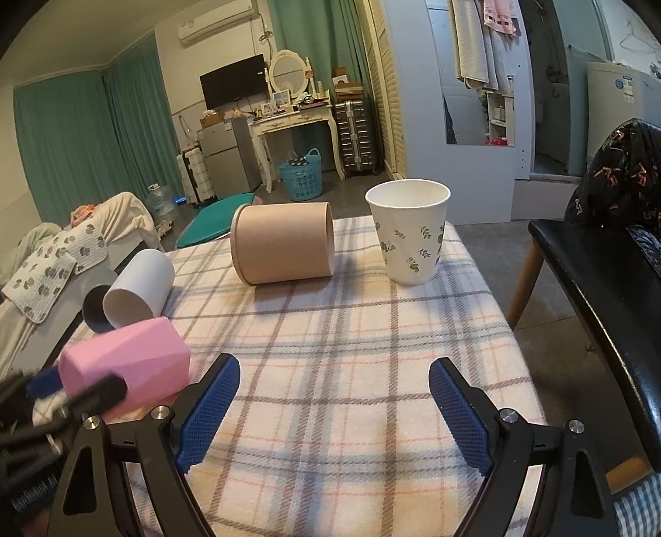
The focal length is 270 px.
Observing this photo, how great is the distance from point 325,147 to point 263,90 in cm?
91.9

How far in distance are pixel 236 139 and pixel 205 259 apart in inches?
93.90

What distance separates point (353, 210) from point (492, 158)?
0.94m

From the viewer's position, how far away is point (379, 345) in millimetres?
192

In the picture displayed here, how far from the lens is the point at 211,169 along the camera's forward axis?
2.44 m

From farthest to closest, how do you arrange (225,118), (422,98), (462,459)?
1. (225,118)
2. (422,98)
3. (462,459)

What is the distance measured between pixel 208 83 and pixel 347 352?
3.14 metres

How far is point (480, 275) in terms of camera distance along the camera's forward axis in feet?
0.76

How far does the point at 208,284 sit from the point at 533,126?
62.44 inches

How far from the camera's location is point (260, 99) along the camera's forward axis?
7.625 ft

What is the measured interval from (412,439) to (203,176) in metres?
2.92

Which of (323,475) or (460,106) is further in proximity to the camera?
(460,106)

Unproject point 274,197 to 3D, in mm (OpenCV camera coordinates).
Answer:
(-502, -643, 2328)

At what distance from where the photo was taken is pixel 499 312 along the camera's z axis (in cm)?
18.9

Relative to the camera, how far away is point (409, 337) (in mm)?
192

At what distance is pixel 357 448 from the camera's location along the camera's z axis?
12.9cm

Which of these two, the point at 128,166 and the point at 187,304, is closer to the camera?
the point at 187,304

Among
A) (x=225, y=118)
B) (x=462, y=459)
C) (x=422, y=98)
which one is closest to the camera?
(x=462, y=459)

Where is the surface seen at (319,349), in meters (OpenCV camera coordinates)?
(-0.008, 0.062, 0.200)

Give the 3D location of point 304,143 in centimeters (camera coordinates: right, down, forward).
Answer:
(-25.6, -122.3, 243.5)

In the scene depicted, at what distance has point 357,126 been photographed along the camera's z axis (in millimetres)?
2094

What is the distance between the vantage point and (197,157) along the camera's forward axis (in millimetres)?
2369
